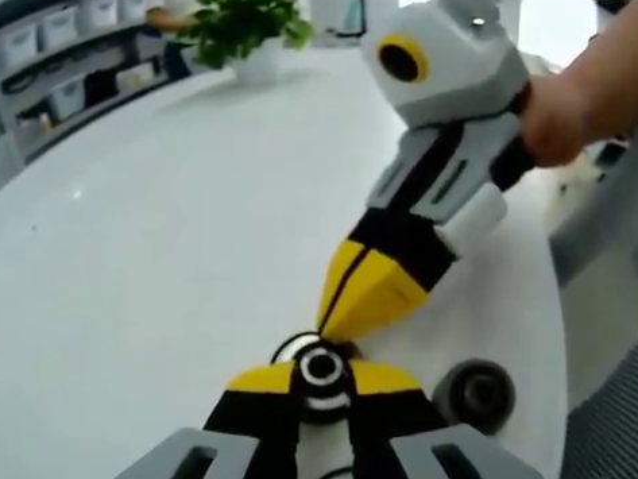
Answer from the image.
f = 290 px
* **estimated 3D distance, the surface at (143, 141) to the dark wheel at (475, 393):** 57 cm
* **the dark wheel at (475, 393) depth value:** 10 cm
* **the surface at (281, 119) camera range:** 43 cm
